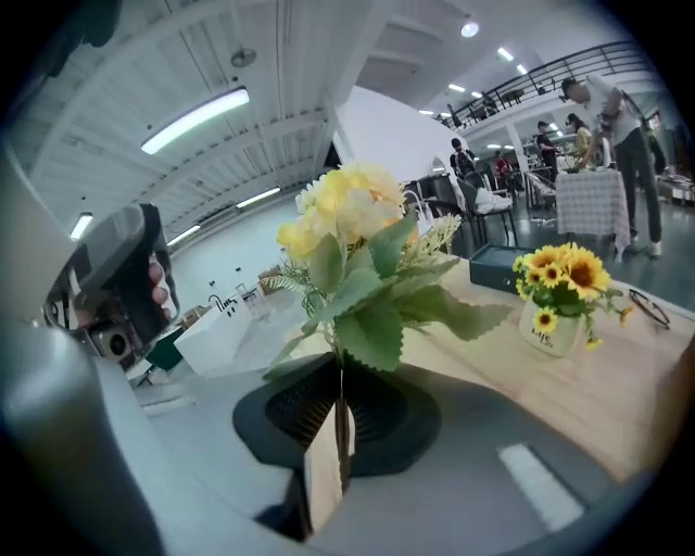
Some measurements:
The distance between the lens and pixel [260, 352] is 198.4 cm.
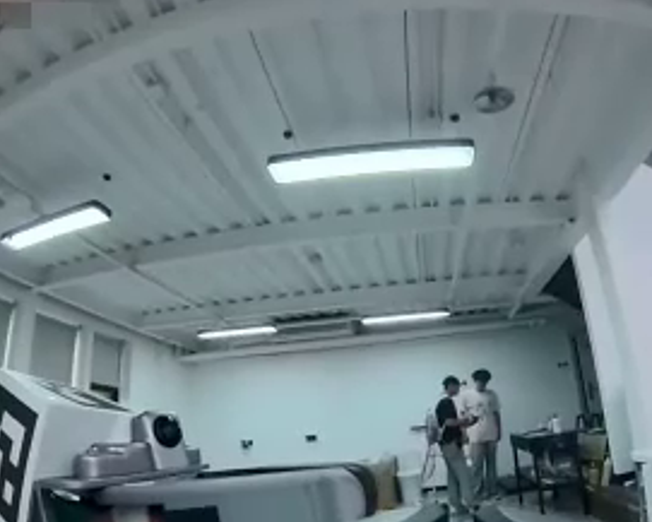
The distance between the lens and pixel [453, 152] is 193.4 cm.
